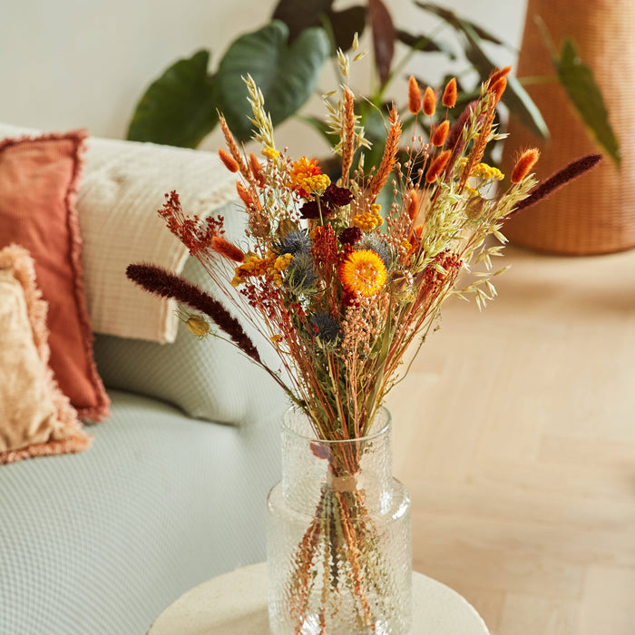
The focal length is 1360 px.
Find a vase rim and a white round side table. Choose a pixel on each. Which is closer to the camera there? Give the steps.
Vase rim: pixel (336, 441), depth: about 133.8 cm
White round side table: pixel (251, 614), depth: about 151.8 cm
Comparison: 133.8 < 151.8
Closer to the camera: vase rim
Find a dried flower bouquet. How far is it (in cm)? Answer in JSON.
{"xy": [350, 275], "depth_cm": 121.3}
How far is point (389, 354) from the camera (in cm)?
132.3
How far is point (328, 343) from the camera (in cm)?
127.1
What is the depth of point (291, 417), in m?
1.404
